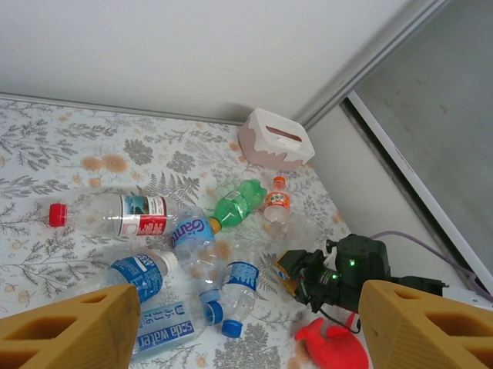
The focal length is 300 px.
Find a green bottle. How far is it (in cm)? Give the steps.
Pixel: (236, 205)
Opposite edges: (227, 195), (245, 218)
Apparent span = √((245 − 227)² + (218 − 195)²) = 29 px
True span ≈ 5.7 cm
Depth = focal length × true span / apparent span = 300 × 5.7 / 29 = 59.0 cm
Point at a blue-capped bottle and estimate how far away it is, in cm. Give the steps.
Pixel: (192, 237)
Opposite edges: (184, 208), (211, 301)
Apparent span = √((211 − 184)² + (301 − 208)²) = 97 px
True span ≈ 16.0 cm
Depth = focal length × true span / apparent span = 300 × 16.0 / 97 = 49.5 cm
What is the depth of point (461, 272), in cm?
79.7
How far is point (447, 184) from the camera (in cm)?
80.3
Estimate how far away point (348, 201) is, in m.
1.018
